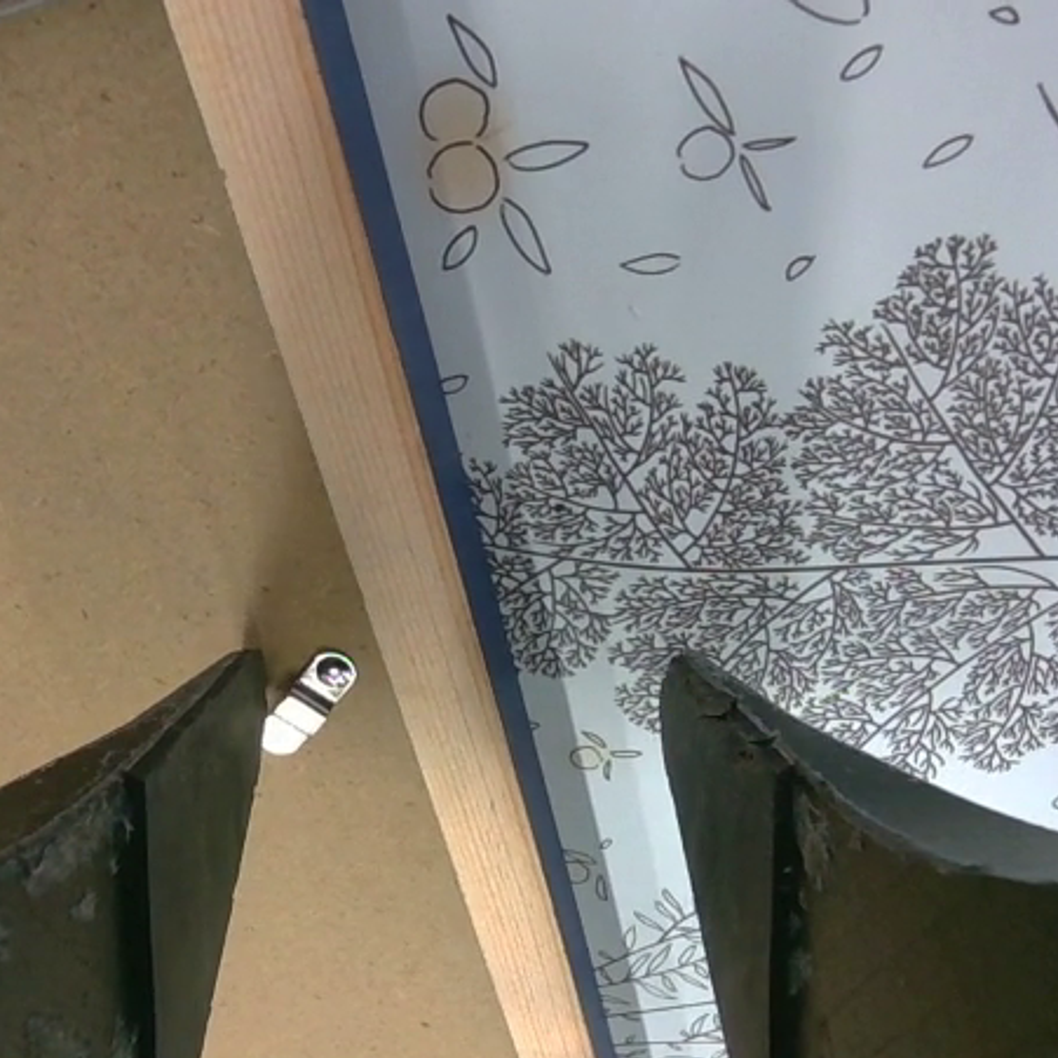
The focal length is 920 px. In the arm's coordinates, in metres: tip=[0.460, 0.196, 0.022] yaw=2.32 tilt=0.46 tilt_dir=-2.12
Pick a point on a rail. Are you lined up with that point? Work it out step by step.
Rail: at (324, 306)
Spot straight below the gripper: (459, 675)
Gap right in the image ≈ -0.014 m
Gap up in the image ≈ 0.061 m
Image right, in the arm's axes = (cos(yaw), sin(yaw)) = (cos(2.32), sin(2.32)) = (-0.681, 0.732)
Image up, in the arm's axes = (-sin(yaw), cos(yaw)) = (-0.732, -0.681)
Move = gap right * image right + gap up * image up = -0.014 * (-0.681, 0.732) + 0.061 * (-0.732, -0.681) = (-0.035, -0.052) m
Target = tip + move = (0.460, 0.196) + (-0.035, -0.052) = (0.425, 0.144) m
Length of the move = sqrt((-0.035)^2 + (-0.052)^2) = 0.063 m
Lined up (within 0.02 m)? 0.063 >= 0.02, so no
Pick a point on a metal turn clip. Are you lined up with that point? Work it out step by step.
Metal turn clip: at (308, 702)
Spot straight below the gripper: (459, 675)
Gap right in the image ≈ -0.025 m
Gap up in the image ≈ -0.007 m
Image right, in the arm's axes = (cos(yaw), sin(yaw)) = (cos(2.32), sin(2.32)) = (-0.681, 0.732)
Image up, in the arm's axes = (-sin(yaw), cos(yaw)) = (-0.732, -0.681)
Move = gap right * image right + gap up * image up = -0.025 * (-0.681, 0.732) + (-0.007) * (-0.732, -0.681) = (0.022, -0.014) m
Target = tip + move = (0.460, 0.196) + (0.022, -0.014) = (0.482, 0.182) m
Length of the move = sqrt(0.022^2 + (-0.014)^2) = 0.026 m
Lined up (within 0.02 m)? 0.026 >= 0.02, so no
